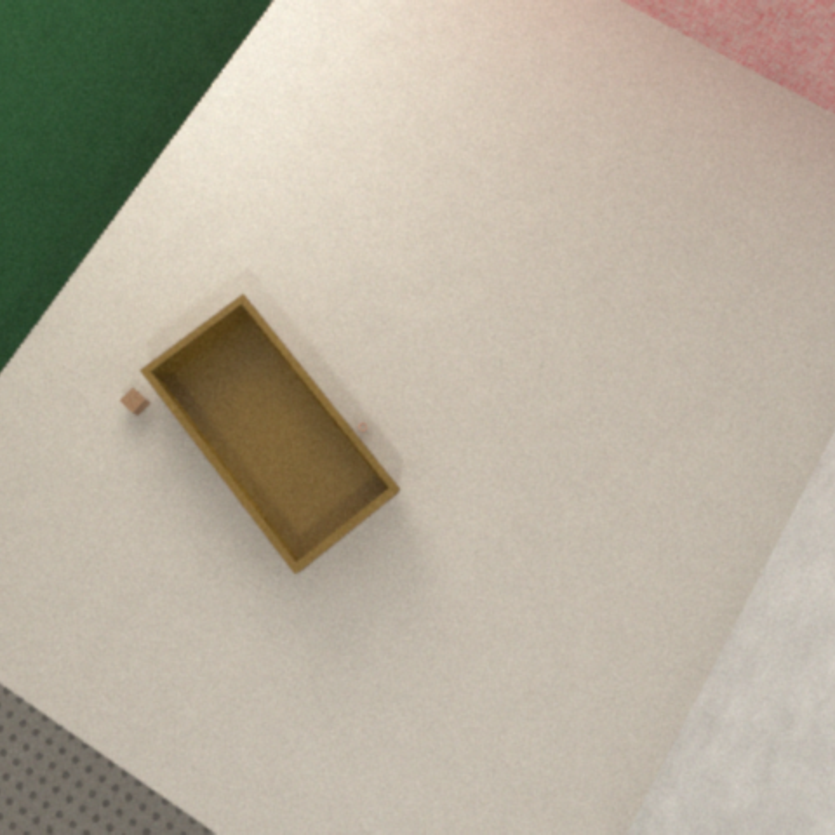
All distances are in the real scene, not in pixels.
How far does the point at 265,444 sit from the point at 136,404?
~15.0cm.
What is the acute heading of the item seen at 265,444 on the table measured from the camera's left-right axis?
~51°.
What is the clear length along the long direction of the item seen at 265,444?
~25.8cm.
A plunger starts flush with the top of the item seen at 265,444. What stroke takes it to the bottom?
~5.0cm.
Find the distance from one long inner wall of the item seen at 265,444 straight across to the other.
~12.3cm.
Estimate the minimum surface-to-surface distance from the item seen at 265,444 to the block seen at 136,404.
~1.8cm.
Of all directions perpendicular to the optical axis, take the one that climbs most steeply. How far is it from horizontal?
~11°.
